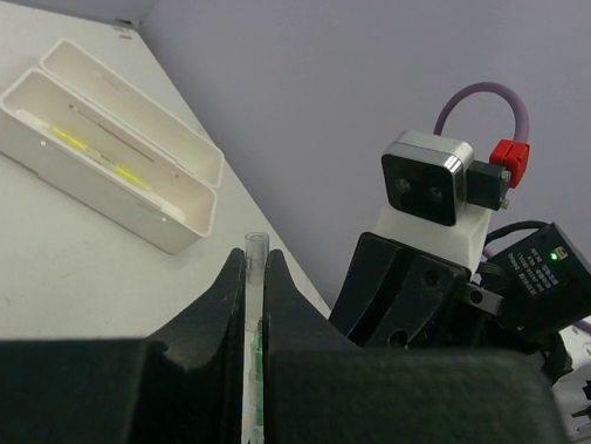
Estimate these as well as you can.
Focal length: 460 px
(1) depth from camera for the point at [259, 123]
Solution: I'd say 833 mm.
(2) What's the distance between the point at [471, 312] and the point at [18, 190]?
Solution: I'd say 460 mm.
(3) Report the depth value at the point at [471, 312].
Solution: The camera is 229 mm from the point at [471, 312].
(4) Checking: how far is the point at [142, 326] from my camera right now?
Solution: It's 491 mm away.
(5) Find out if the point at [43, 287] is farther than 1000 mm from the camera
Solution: No
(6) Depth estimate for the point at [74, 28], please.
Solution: The depth is 711 mm.
